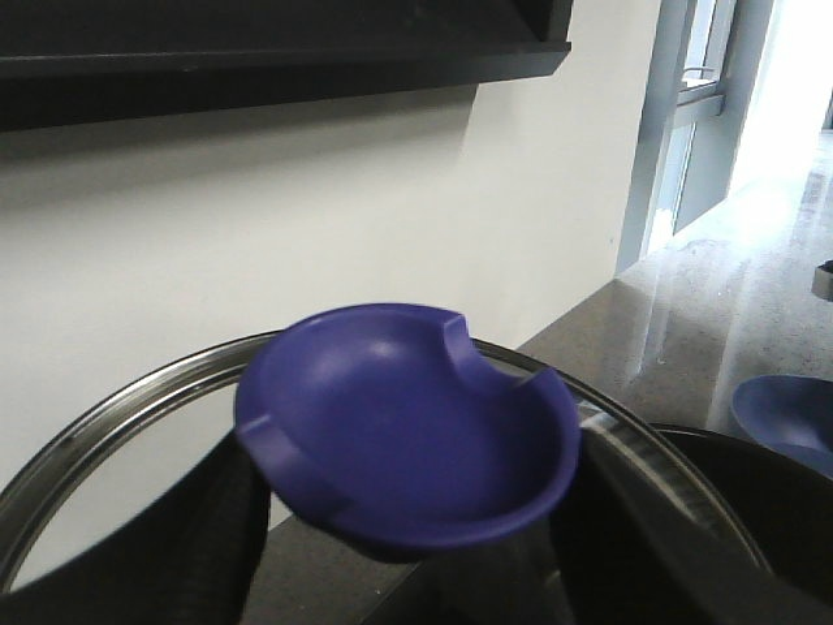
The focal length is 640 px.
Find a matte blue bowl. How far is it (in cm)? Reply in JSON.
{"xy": [378, 422], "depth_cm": 12.2}
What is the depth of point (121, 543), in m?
0.073
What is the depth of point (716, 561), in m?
0.073
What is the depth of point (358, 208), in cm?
42.8
